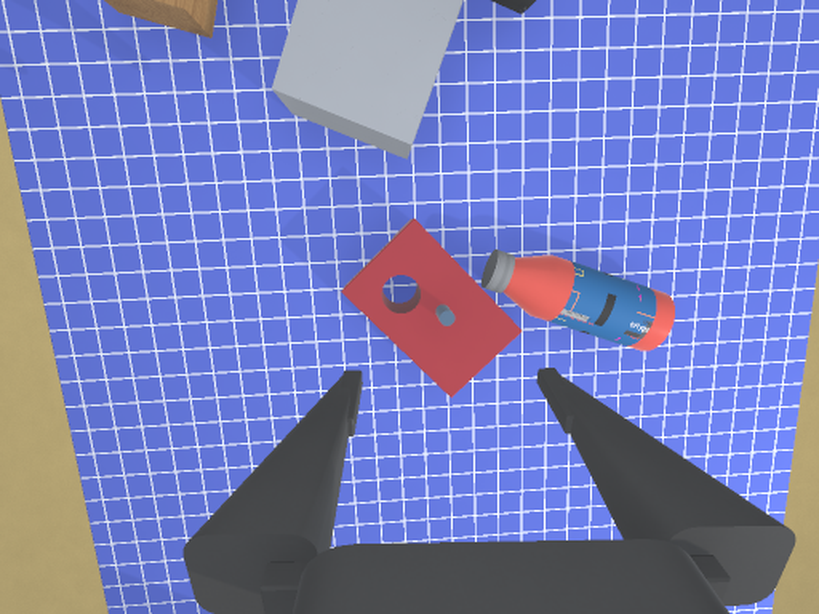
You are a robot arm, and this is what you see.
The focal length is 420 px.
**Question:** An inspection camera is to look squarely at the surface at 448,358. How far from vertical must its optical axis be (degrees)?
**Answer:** 0°.

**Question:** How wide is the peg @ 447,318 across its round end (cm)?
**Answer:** 1.0 centimeters.

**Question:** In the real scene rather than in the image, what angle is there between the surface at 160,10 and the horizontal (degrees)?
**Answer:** 90°.

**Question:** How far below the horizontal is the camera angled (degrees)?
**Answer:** 79°.

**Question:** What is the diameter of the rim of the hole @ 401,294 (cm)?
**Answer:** 2.7 centimeters.

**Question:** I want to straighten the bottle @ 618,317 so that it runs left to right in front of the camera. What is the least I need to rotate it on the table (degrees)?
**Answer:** 18°.

